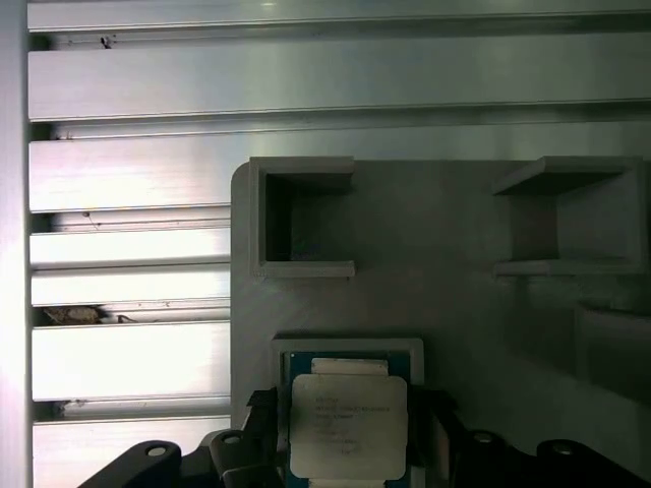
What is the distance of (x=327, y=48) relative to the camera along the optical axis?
0.571 feet

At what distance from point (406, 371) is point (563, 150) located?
117 millimetres

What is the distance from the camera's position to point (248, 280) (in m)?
0.16

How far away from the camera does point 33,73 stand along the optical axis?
173 mm

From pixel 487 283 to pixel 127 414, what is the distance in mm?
161

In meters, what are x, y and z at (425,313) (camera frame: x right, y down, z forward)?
(0.041, 0.026, 0.164)

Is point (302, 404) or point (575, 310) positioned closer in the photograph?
point (302, 404)

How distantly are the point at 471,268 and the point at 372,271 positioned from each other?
0.133 ft

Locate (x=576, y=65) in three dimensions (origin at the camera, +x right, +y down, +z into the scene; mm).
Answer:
(110, -81, 175)

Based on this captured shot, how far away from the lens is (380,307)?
0.16 meters

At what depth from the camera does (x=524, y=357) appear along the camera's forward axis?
163 mm

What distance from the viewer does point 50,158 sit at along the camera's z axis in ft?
0.56

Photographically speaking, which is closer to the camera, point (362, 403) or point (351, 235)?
point (362, 403)

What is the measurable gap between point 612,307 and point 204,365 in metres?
0.17

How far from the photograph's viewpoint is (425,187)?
0.544 ft

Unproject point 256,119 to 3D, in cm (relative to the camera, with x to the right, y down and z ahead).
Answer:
(-3.0, -5.6, 17.3)

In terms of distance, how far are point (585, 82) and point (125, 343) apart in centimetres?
22.8

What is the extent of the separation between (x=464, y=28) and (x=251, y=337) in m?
0.16

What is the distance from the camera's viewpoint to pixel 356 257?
6.47 inches

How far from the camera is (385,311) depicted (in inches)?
6.43
